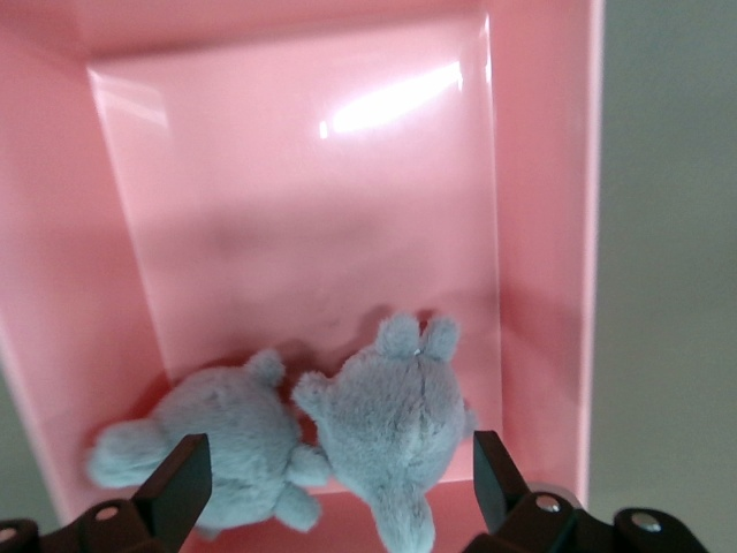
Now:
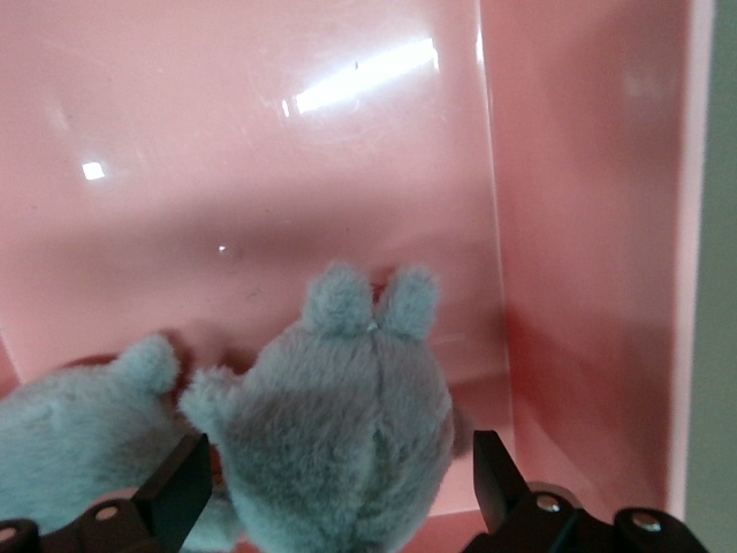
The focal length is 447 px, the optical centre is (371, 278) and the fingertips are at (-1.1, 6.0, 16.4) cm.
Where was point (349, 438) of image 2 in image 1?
[406, 418]
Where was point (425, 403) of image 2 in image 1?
[448, 401]
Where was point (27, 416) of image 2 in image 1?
[203, 397]
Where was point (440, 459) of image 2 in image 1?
[456, 435]
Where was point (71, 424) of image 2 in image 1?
[231, 403]
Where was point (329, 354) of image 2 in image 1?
[393, 368]
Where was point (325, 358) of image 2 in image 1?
[391, 371]
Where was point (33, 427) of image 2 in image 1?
[209, 404]
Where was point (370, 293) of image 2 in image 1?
[418, 332]
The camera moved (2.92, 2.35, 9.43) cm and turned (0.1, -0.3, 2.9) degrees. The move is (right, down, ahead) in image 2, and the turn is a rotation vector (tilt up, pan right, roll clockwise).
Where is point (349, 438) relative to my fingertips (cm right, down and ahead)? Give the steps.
In image 1: (406, 418)
Lens distortion: small
Corrected for the turn = (406, 418) rotated by (-0.1, 0.3, -2.9) degrees = (415, 417)
Disparity in x = 415 - 349 = 66 px
Pixels from centre = 415 - 371 = 44 px
Depth = (focal length * move right - pixels from centre * move ahead) / disparity = (447 * 2.92 - 44 * 9.43) / 66 = (1305.24 - 414.92) / 66 = 890.32 / 66 = 13.5 cm
Right of the camera = (x - centre x) * depth / focal length = (349 - 371) * 13.5 / 447 = -0.7 cm
Down from the camera = (y - centre y) * depth / focal length = (438 - 278) * 13.5 / 447 = 4.8 cm
From the fingertips = (right, down, depth) - fingertips = (-0.7, 4.8, 13.5) - (-1.1, 6.0, 16.4) = (0.4, -1.2, -2.9) cm
Between the fingers? maybe
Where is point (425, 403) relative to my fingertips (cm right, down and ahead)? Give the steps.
In image 1: (448, 401)
Lens distortion: small
Corrected for the turn = (448, 401) rotated by (-0.1, 0.3, -2.9) degrees = (457, 398)
Disparity in x = 457 - 425 = 32 px
Pixels from centre = 457 - 371 = 86 px
Depth = (focal length * move right - pixels from centre * move ahead) / disparity = (447 * 2.92 - 86 * 9.43) / 32 = (1305.24 - 810.98) / 32 = 494.26 / 32 = 15.4 cm
Right of the camera = (x - centre x) * depth / focal length = (425 - 371) * 15.4 / 447 = 1.9 cm
Down from the camera = (y - centre y) * depth / focal length = (403 - 278) * 15.4 / 447 = 4.3 cm
From the fingertips = (right, down, depth) - fingertips = (1.9, 4.3, 15.4) - (-1.1, 6.0, 16.4) = (3.0, -1.7, -1.0) cm
Between the fingers? maybe
